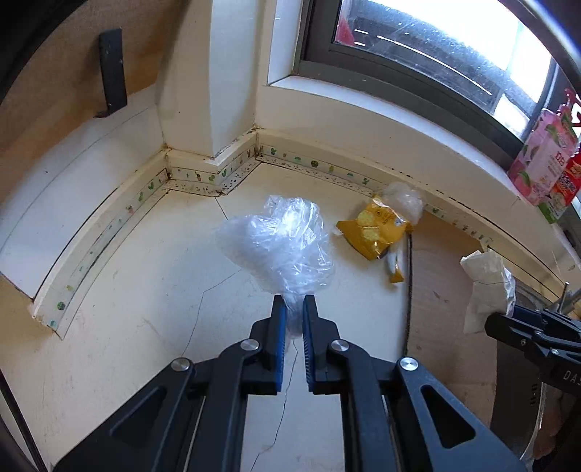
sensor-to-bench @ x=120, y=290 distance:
17.8 centimetres
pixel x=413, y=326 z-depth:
18.6 centimetres
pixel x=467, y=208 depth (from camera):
27.4 centimetres
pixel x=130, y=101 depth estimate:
16.2 centimetres
